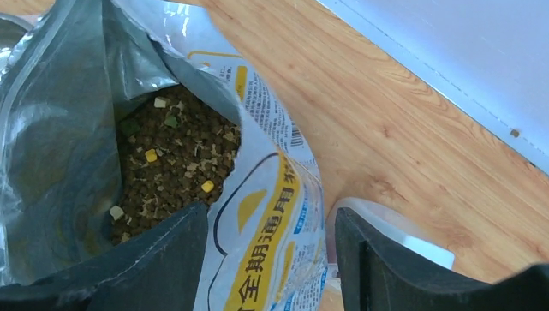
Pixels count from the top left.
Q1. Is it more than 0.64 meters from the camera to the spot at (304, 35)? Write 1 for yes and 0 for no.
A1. 0

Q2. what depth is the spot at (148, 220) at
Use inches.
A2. 12.0 inches

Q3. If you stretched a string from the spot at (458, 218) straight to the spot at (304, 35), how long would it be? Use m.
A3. 0.309 meters

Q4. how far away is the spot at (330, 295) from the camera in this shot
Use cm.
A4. 43.0 centimeters

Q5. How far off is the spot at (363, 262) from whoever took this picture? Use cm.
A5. 9.1 centimeters

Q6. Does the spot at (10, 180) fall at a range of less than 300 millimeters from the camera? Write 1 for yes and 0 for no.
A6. 1

